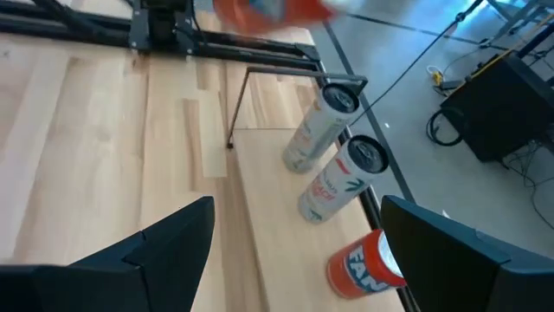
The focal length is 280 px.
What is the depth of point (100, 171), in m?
0.426
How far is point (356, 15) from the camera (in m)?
3.032
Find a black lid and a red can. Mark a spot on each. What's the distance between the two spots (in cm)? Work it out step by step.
Black lid: pixel (341, 99), depth ~ 38.3 cm
Red can: pixel (364, 273), depth ~ 32.0 cm
Difference across the image ~ 21.3 cm
Depth difference = 38.3 - 32.0 = 6.3 cm
Straight-line distance = sqrt(difference across the image**2 + depth difference**2) = sqrt(21.3**2 + 6.3**2) = 22.2 cm
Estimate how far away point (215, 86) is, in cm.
59.8
